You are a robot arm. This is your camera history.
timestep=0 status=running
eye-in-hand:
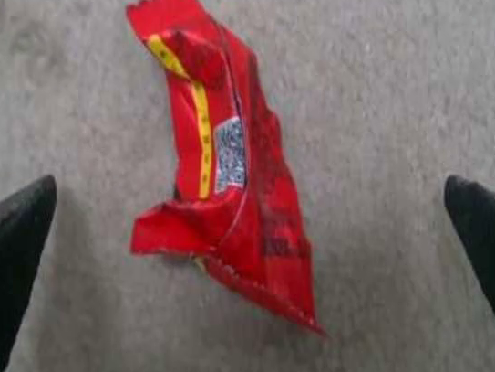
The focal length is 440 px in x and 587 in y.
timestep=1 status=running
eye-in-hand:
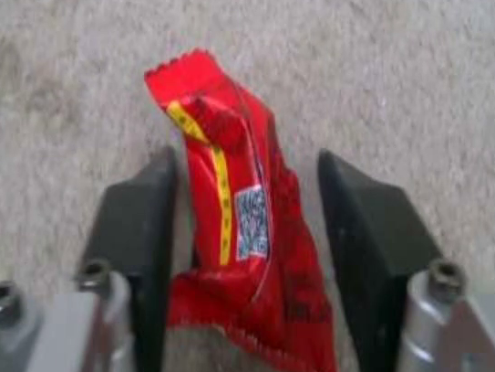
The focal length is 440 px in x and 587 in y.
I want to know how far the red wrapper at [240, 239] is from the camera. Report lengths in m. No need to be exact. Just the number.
0.12
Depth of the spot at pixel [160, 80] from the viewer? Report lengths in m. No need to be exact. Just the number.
0.12
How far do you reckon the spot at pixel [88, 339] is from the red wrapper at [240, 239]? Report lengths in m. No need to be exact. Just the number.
0.06
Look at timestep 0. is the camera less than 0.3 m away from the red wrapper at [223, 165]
Yes.
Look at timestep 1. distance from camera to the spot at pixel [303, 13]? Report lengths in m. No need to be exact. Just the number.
0.15
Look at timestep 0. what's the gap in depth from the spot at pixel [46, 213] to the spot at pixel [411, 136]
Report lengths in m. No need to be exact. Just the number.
0.03
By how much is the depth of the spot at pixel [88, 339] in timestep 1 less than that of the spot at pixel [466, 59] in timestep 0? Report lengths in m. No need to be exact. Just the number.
0.09
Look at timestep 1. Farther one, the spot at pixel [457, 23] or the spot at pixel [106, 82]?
spot at pixel [457, 23]
